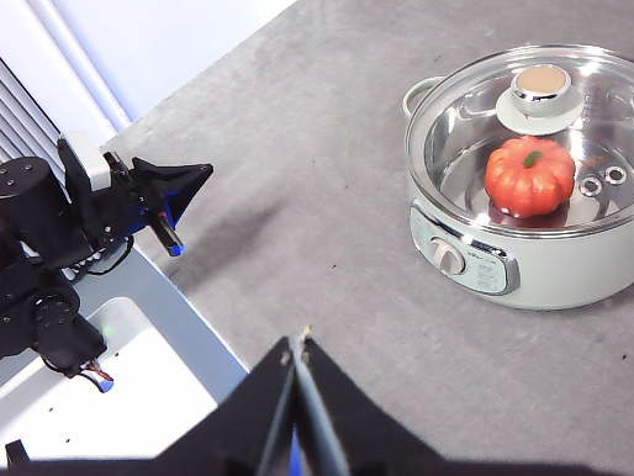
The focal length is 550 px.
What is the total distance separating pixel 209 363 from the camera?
61.0 centimetres

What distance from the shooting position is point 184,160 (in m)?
0.815

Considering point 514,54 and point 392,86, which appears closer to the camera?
point 514,54

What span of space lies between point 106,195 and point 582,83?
0.454m

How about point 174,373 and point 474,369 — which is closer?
point 474,369

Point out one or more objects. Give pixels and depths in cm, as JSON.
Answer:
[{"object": "pot", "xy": [508, 264], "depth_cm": 47.8}, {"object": "white stand", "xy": [151, 412], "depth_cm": 58.3}, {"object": "closed lid", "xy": [544, 88], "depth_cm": 46.1}, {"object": "orange-red pumpkin", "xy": [529, 176], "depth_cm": 51.7}]

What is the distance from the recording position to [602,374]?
0.505 m

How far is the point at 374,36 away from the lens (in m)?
0.883

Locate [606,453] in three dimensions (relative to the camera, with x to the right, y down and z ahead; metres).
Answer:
(0.238, 0.177, 0.467)

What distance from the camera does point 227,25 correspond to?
153.7 centimetres

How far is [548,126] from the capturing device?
1.543ft

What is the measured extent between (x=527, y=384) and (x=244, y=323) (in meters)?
0.297

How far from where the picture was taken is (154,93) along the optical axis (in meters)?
1.568

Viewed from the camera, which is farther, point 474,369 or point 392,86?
point 392,86

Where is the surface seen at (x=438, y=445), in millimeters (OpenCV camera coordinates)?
(108, 186, 502)

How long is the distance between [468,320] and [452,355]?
1.67 inches

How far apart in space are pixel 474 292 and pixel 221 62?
0.603 meters

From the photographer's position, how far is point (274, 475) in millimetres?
97
